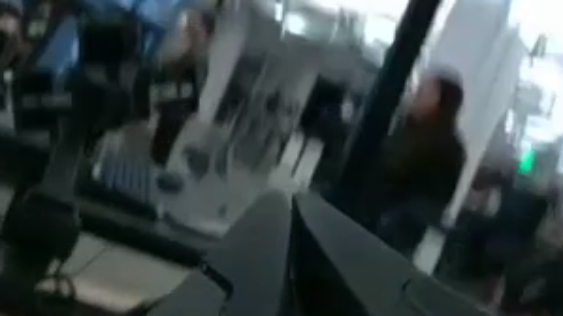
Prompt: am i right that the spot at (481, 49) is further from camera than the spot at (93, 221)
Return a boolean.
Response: true

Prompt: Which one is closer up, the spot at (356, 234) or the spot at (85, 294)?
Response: the spot at (356, 234)

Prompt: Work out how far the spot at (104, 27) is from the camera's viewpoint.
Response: 0.592 m

